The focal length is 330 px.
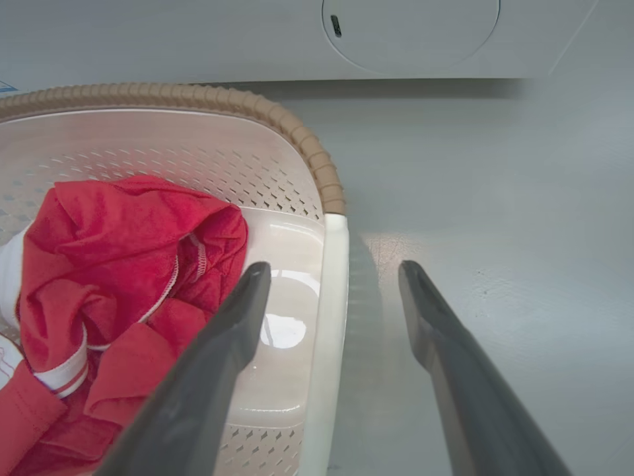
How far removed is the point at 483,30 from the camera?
0.767 feet

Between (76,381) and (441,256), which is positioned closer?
(76,381)

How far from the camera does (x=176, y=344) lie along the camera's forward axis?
214 millimetres

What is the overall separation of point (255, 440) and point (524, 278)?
0.228 metres

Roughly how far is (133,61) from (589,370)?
1.585ft

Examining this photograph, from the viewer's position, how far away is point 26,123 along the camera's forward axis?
0.758ft

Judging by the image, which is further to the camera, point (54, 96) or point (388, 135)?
point (388, 135)

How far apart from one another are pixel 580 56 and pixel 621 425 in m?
0.292

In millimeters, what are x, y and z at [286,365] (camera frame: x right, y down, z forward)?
(-23, 96, 241)

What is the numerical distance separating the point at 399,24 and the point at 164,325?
272 millimetres

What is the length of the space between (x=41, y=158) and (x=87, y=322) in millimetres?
130

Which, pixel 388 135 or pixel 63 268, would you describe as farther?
pixel 388 135

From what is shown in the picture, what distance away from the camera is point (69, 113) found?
0.743 feet

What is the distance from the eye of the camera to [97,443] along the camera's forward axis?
189mm

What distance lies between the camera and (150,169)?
0.253 m

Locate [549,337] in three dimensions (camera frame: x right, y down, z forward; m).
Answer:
(0.173, 0.074, 0.221)

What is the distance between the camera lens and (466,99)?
0.930ft

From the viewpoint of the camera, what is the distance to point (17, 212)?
0.251m

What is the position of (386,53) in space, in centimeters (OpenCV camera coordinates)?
(5.7, -15.2, 27.3)

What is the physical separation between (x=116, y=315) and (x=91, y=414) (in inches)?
2.39

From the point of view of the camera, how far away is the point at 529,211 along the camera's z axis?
24.6cm
